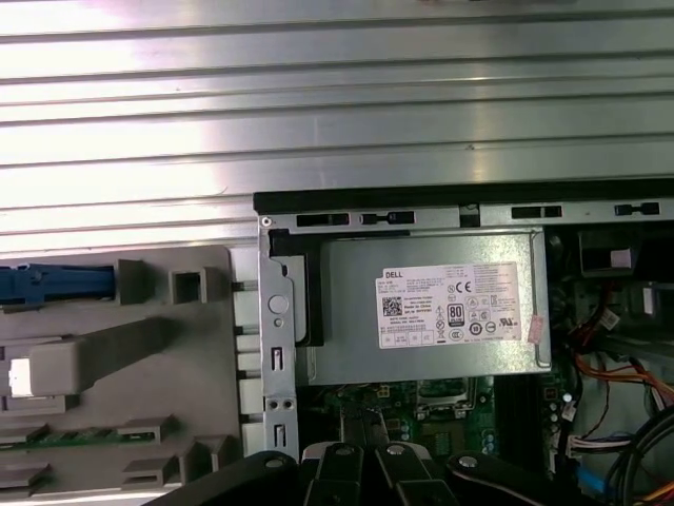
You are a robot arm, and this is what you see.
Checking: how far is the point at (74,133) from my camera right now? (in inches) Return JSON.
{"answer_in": 14.9}
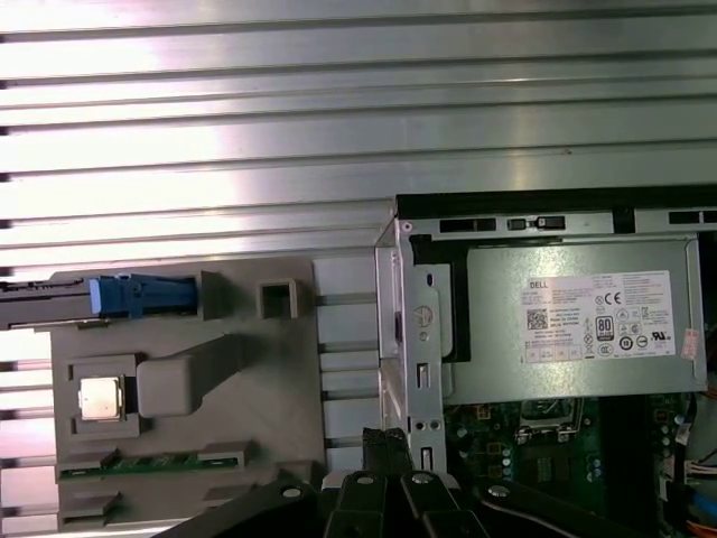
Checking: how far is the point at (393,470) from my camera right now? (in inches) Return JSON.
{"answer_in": 5.1}
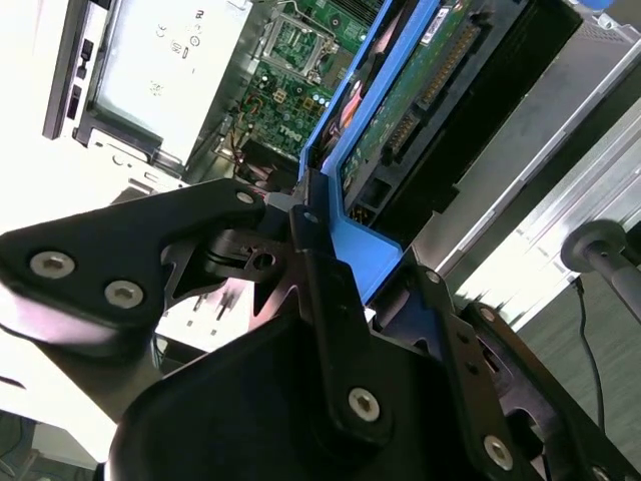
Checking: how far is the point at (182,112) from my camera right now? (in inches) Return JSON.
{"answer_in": 11.7}
